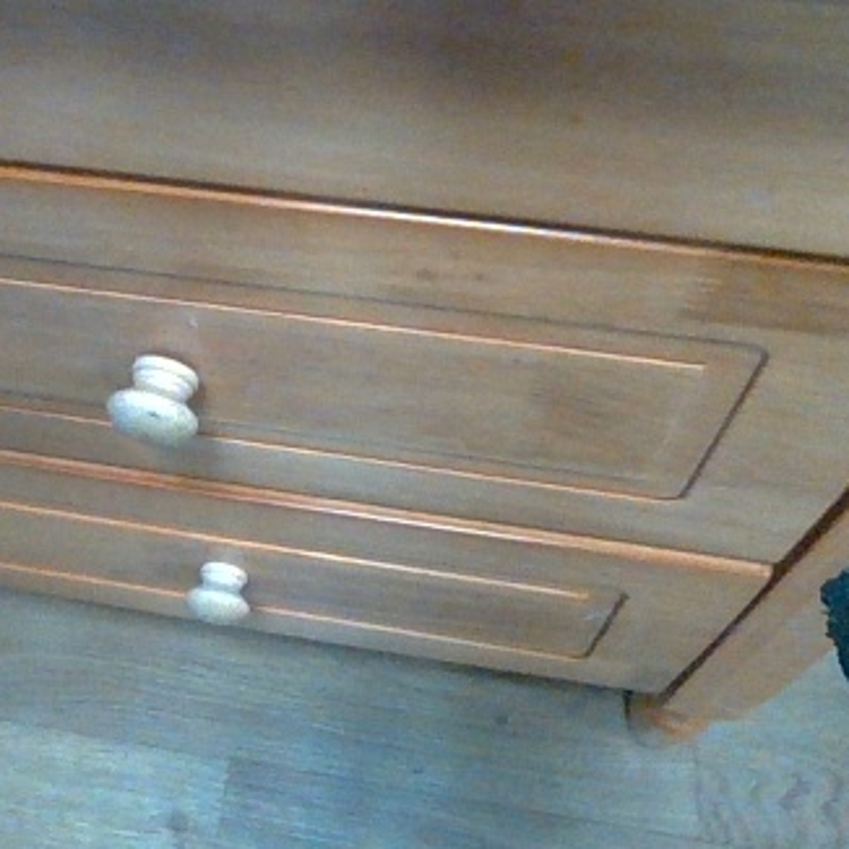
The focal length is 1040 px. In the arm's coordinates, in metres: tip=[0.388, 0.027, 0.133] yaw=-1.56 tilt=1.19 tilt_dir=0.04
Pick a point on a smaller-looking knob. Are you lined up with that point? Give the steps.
Smaller-looking knob: pixel (220, 597)
Where the gripper would land if lowered vertically: below the picture
Gap right in the picture ≈ -0.057 m
Gap up in the picture ≈ 0.122 m
Picture right, in the arm's axes = (cos(yaw), sin(yaw)) = (cos(-1.56), sin(-1.56)) = (0.011, -1.000)
Picture up, in the arm's axes = (-sin(yaw), cos(yaw)) = (1.000, 0.011)
Move = gap right · picture right + gap up · picture up = -0.057 · (0.011, -1.000) + 0.122 · (1.000, 0.011) = (0.121, 0.058) m
Goal = tip + move = (0.388, 0.027) + (0.121, 0.058) = (0.509, 0.085) m
Distance to move = √(0.121² + 0.058²) = 0.134 m
Lined up (within 0.02 m)? 0.134 ≥ 0.02, so no
